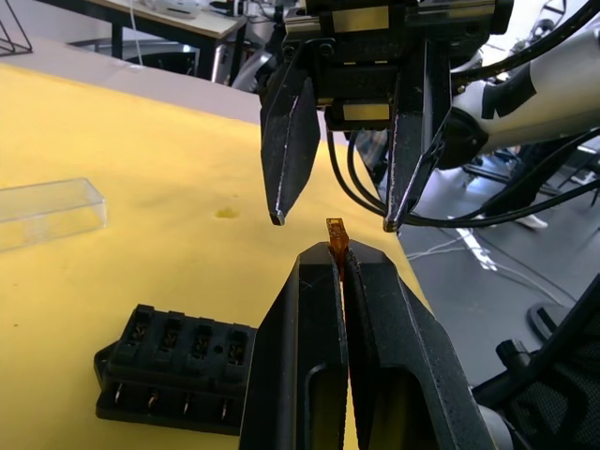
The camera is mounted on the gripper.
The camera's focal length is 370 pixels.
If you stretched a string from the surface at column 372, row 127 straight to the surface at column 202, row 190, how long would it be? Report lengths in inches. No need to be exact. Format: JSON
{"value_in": 8}

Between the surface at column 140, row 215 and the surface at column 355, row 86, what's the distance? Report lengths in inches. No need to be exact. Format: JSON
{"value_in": 8}

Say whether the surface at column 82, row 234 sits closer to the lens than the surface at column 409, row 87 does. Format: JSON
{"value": false}

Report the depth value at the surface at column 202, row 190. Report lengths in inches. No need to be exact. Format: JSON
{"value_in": 13}

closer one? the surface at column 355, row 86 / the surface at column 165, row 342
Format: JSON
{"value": "surface at column 355, row 86"}

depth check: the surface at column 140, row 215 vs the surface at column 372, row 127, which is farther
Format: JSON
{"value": "surface at column 140, row 215"}

